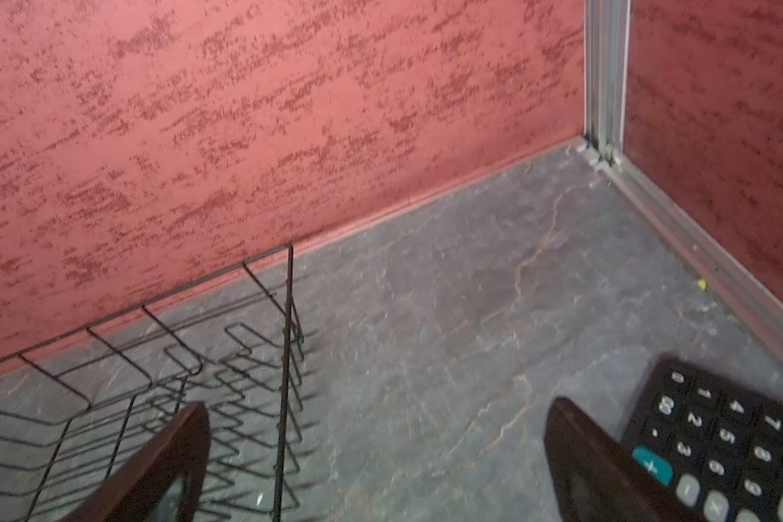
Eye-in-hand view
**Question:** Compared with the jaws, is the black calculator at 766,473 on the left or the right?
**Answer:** I'd say right.

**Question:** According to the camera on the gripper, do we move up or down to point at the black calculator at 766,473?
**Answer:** Camera frame says down.

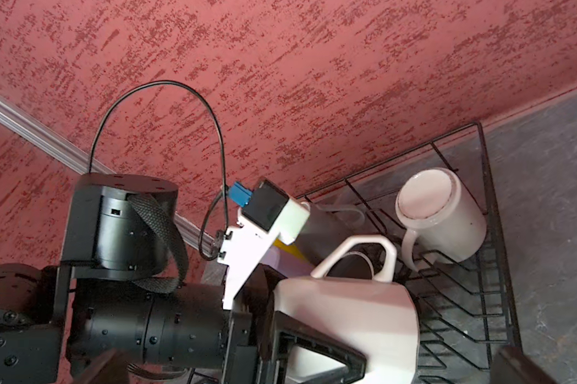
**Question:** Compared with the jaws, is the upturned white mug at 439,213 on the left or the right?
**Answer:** I'd say right.

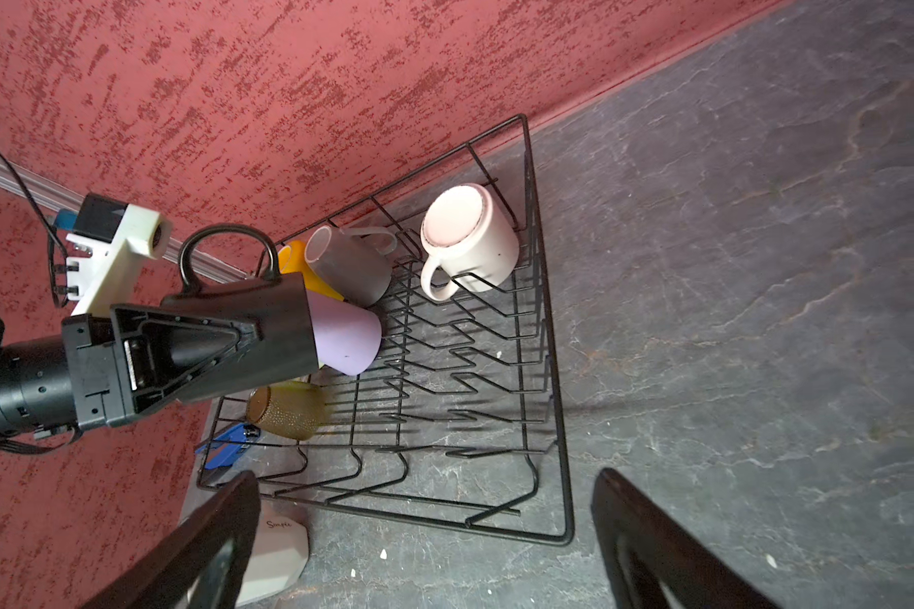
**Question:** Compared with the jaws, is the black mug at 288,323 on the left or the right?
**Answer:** I'd say left.

